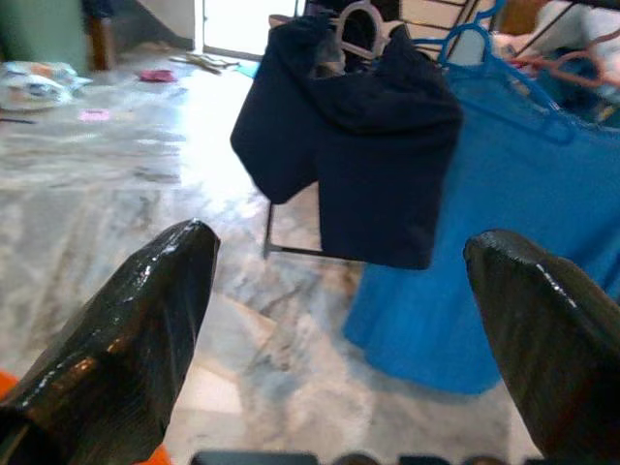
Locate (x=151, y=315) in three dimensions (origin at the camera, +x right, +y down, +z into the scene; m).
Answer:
(-0.027, 0.014, 0.065)

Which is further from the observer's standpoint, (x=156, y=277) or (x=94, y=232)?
(x=94, y=232)

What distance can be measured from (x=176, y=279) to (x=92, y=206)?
4.279ft

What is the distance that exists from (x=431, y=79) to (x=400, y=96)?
0.131 ft

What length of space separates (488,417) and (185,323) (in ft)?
3.232

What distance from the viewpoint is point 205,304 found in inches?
3.83

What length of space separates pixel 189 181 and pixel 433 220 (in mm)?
1058

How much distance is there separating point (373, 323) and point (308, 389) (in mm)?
204

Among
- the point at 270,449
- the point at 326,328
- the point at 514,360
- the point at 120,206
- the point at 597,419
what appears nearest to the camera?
the point at 597,419

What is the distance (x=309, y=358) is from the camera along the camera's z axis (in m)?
0.917

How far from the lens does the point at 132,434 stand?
0.207 ft

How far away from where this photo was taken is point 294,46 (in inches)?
22.37

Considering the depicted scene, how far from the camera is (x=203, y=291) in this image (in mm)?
94

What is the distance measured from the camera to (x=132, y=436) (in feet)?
0.207

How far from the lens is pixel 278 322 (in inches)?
38.68

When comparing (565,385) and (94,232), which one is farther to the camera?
(94,232)

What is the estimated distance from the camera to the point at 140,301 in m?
0.065

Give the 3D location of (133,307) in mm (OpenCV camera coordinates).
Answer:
(-29, 13, 64)

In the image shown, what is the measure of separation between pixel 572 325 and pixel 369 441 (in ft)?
2.759

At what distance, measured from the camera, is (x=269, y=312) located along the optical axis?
100.2cm

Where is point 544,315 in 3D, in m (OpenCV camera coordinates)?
(0.042, 0.015, 0.070)

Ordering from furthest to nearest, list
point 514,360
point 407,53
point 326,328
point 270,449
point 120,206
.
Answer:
point 120,206
point 326,328
point 270,449
point 407,53
point 514,360
